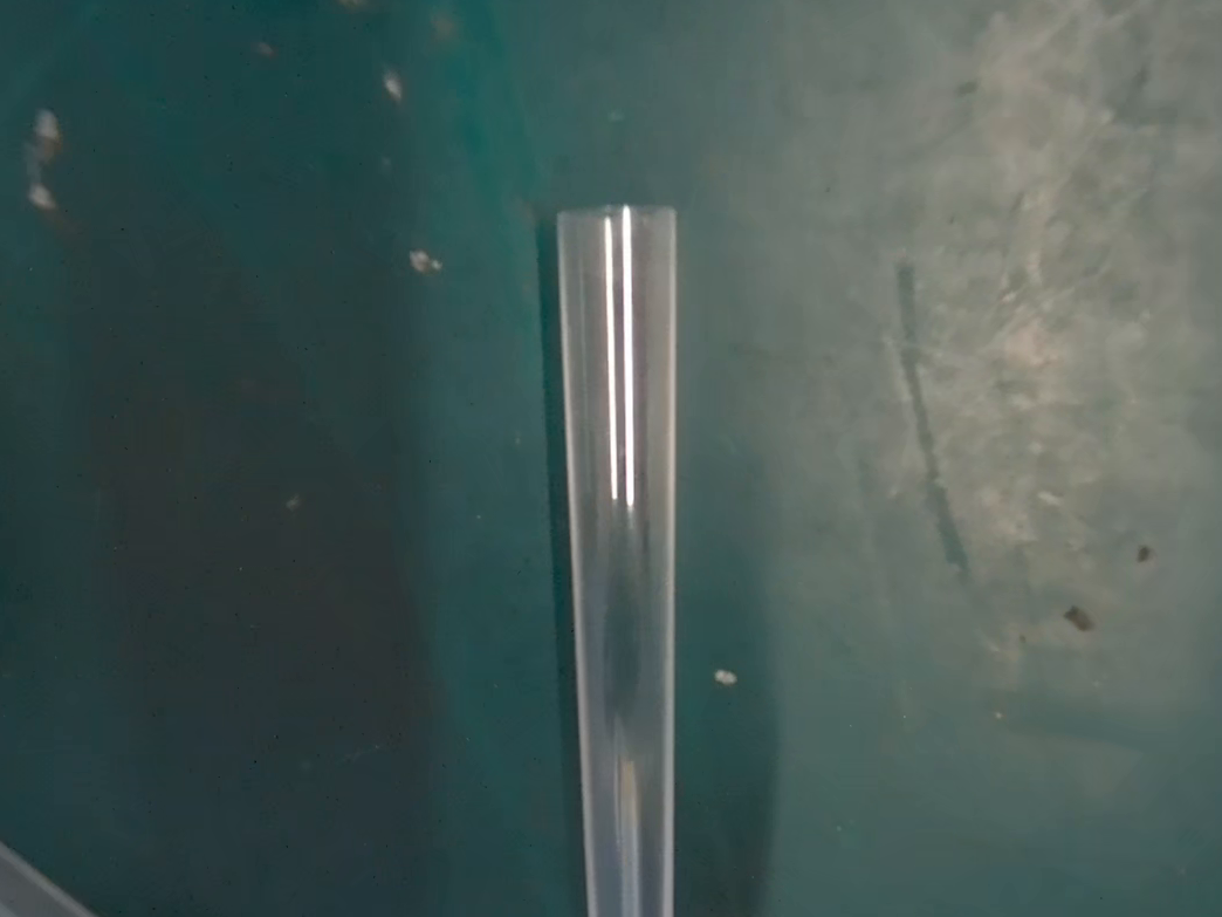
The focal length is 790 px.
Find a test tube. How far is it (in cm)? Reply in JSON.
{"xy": [619, 247], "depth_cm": 10.7}
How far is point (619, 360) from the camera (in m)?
0.112
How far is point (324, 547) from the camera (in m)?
0.124
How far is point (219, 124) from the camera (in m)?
0.108
